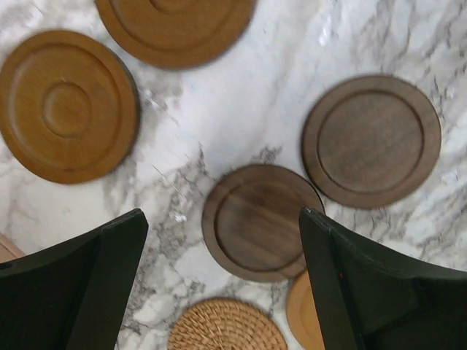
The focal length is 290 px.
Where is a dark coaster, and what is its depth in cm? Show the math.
Location: (372, 136)
Edge pixels: (302, 142), (440, 142)
Apparent span = 440 - 302 = 138 px
Physical span ≈ 8.9 cm
Depth = focal length · physical span / apparent span = 290 · 8.9 / 138 = 18.7 cm
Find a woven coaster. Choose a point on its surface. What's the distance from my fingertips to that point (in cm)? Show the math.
Where the fingertips would meet: pixel (222, 214), depth ≈ 14.9 cm
Woven coaster: pixel (216, 324), depth ≈ 22.6 cm
Forward = object depth - fingertip depth = 22.6 - 14.9 = 7.7 cm
Right of the fingertips ≈ -0.9 cm
Down from the fingertips ≈ 9.7 cm
Straight-line distance = √(forward² + right² + down²) = √(7.7² + (-0.9)² + 9.7²) = 12.4 cm
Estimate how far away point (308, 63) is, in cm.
19.2
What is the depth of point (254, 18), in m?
0.191
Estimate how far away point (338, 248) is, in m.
0.096
